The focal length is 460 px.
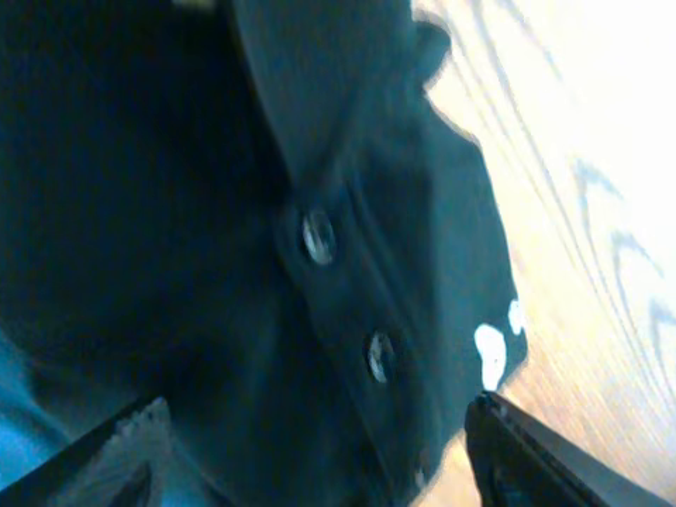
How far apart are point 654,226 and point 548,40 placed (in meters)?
0.238

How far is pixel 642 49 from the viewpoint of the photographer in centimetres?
39.5

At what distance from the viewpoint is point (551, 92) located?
0.375m

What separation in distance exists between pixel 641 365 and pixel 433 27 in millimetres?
409

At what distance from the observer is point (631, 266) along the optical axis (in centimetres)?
46.0

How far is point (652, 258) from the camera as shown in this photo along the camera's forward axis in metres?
0.481

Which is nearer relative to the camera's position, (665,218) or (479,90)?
(479,90)

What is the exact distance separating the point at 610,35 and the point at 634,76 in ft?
0.146

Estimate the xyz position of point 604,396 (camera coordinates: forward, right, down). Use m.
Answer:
(0.449, 0.258, 0.138)

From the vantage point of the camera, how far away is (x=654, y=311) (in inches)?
19.30

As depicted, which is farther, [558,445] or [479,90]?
[479,90]

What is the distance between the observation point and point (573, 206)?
40.2 cm

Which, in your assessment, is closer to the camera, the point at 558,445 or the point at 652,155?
the point at 558,445

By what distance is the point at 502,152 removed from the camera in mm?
348

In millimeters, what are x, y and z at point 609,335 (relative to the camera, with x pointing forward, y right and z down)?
(446, 260, 79)

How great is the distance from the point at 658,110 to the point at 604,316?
0.193 meters

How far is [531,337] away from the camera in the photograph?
14.98 inches

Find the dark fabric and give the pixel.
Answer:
(148, 183)
